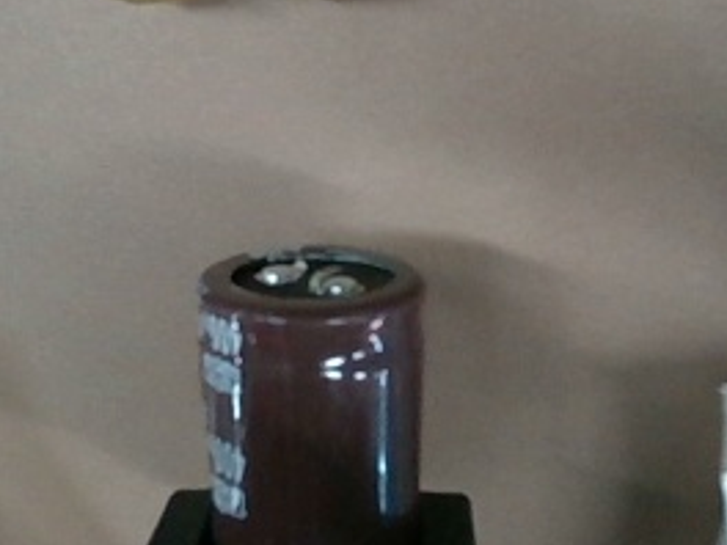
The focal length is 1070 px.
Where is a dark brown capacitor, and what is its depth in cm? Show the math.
Location: (309, 334)
Edge pixels: (213, 498), (417, 498)
Span in pixels = 417 - 213 = 204 px
True span ≈ 2.6 cm
Depth = focal length · true span / span in pixels = 1070 · 2.6 / 204 = 13.6 cm
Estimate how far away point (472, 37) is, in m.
0.16
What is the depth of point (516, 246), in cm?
16.9
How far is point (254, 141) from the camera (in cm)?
17.3
